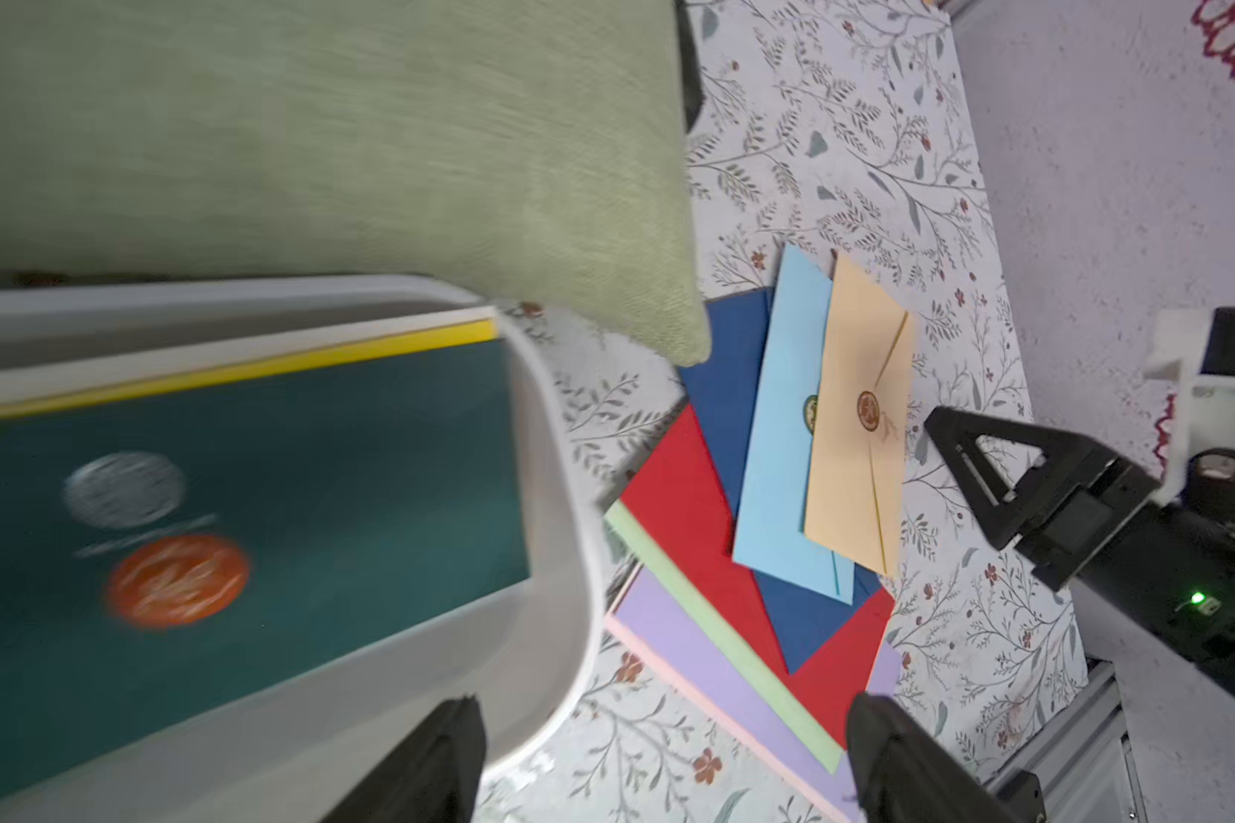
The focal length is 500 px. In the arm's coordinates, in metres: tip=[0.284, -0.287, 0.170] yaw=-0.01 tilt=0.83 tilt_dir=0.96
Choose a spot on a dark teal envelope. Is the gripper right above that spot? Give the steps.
Dark teal envelope: pixel (309, 479)
Where the gripper would land: (497, 621)
Error right in the image ≈ -0.071 m
Error up in the image ≈ 0.051 m
Image right, in the arm's axes = (cos(yaw), sin(yaw)) = (cos(-0.01), sin(-0.01)) = (1.000, -0.010)
Image up, in the arm's axes = (-sin(yaw), cos(yaw)) = (0.010, 1.000)
Move = error right · image right + error up · image up = -0.071 · (1.000, -0.010) + 0.051 · (0.010, 1.000) = (-0.070, 0.052) m
Goal = tip + move = (0.284, -0.287) + (-0.070, 0.052) = (0.214, -0.235) m
Distance to move = √((-0.070)² + 0.052²) = 0.087 m
Lined up (within 0.02 m)? 0.087 ≥ 0.02, so no
